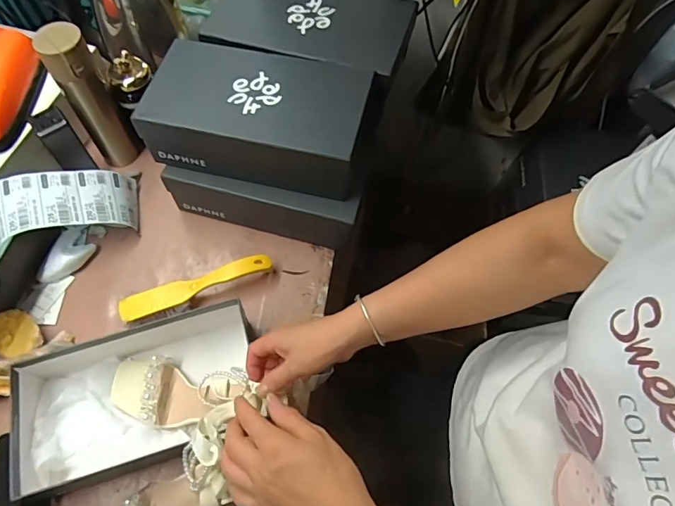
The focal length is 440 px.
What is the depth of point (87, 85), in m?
0.660
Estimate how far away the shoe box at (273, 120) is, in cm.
62.3
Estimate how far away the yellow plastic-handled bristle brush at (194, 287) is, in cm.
65.0
